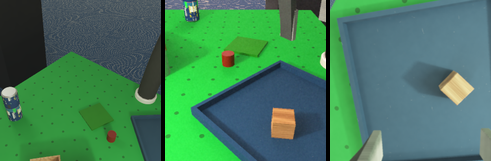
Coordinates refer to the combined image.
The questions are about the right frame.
1. The spot at (436, 89) from the tray at (414, 69), distance?
approx 5.0cm
2. The tray at (414, 69) is how far from the camera?
Roughly 28.3cm from the viewpoint.
3. Depth ordering question: the spot at (343, 160) in front of the block at (455, 87) relative to the camera?
no
4. Quick one: depth of the spot at (433, 99)?
The camera is 28.8cm from the spot at (433, 99).
5. Given 68cm, is the spot at (400, 122) nearer the camera than that?
yes
6. Compute the depth of the spot at (442, 153) in camera coordinates.
Around 30.2cm.
7. If I'm looking through this camera, how far away is the spot at (348, 52)?
27.5cm or so.
